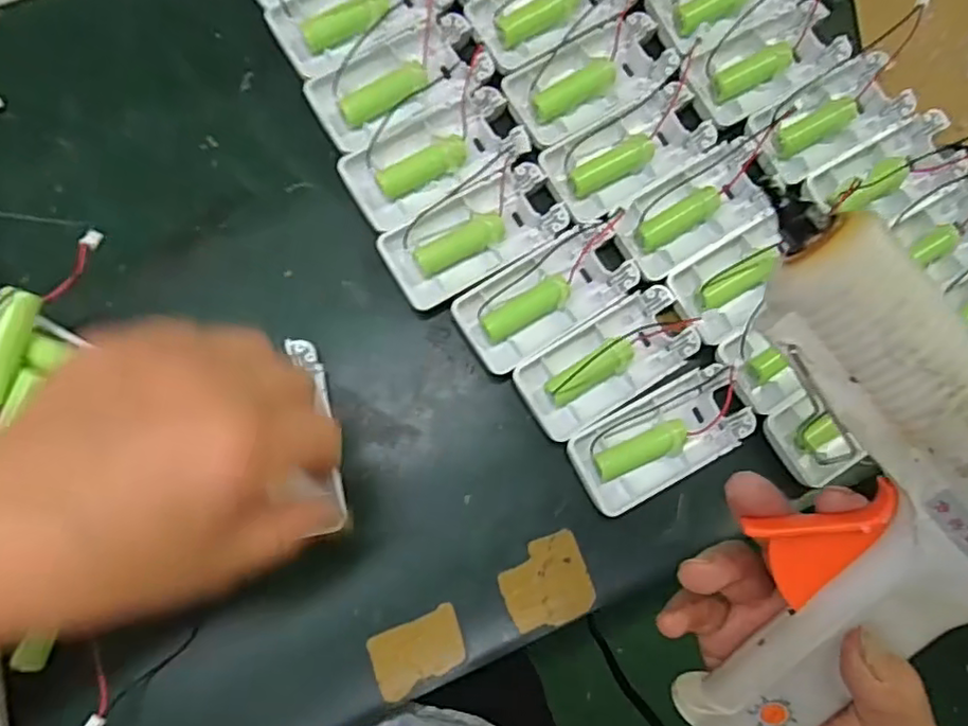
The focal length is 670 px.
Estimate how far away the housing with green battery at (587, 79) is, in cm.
36.3
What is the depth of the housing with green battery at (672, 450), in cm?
34.1
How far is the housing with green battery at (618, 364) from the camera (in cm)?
34.1
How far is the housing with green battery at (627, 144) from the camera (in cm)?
35.4
